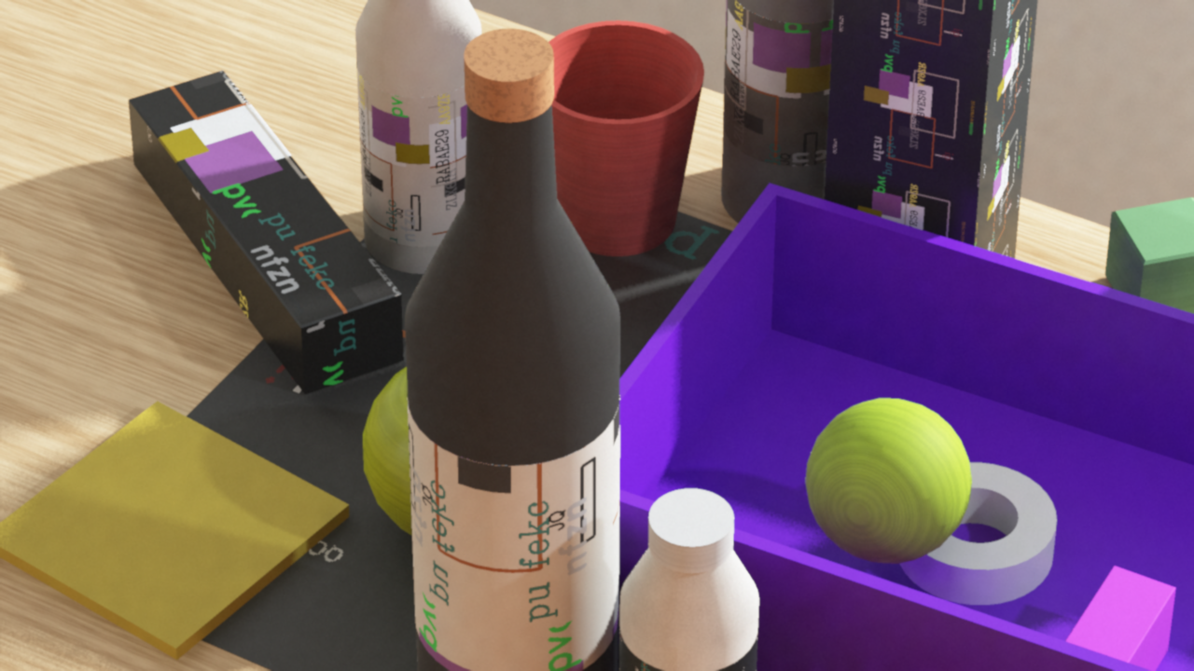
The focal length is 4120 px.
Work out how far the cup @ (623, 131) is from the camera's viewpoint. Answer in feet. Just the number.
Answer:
5.6
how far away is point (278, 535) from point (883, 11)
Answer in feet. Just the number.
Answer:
1.0
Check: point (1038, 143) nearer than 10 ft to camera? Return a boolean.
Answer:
True
